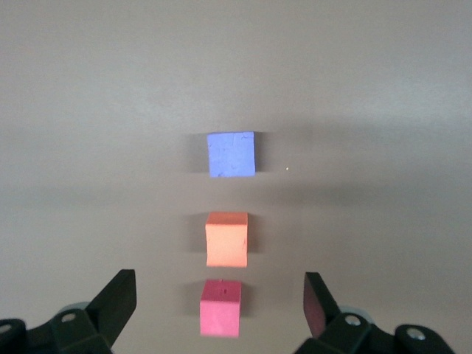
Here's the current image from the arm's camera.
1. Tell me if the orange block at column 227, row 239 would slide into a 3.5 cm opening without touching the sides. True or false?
False.
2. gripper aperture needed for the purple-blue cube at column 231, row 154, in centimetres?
6 cm.
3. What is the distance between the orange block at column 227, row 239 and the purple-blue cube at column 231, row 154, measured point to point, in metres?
0.12 m.
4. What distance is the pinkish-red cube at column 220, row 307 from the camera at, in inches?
17 in.
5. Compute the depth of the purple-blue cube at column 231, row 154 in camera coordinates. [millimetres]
383 mm.
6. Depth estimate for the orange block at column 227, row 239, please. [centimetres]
41 cm.
